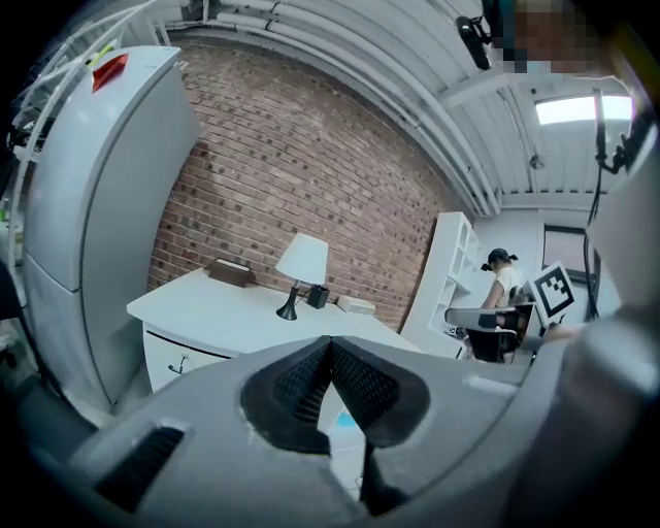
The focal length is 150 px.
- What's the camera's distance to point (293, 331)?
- 21.9 inches
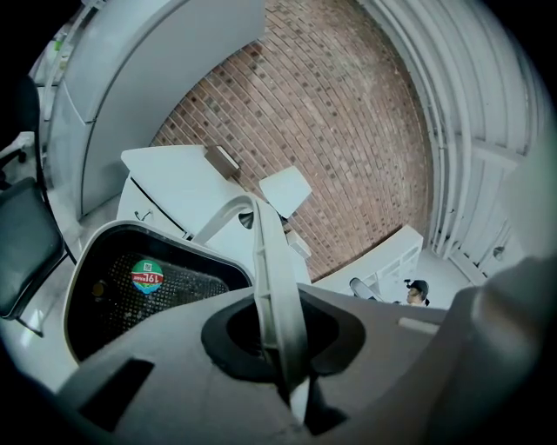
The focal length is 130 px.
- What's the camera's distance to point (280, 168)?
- 34.4 inches
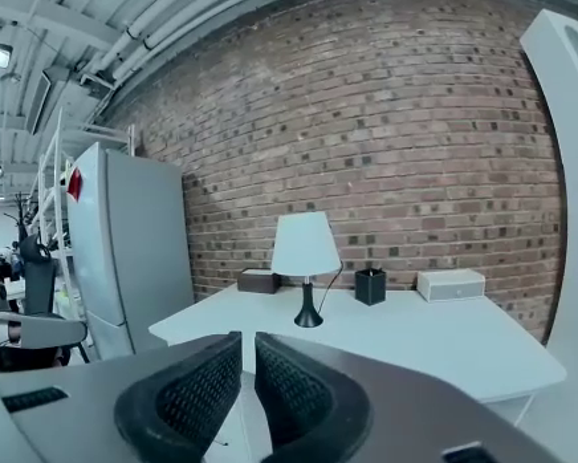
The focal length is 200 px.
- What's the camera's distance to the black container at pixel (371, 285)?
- 29.0 inches
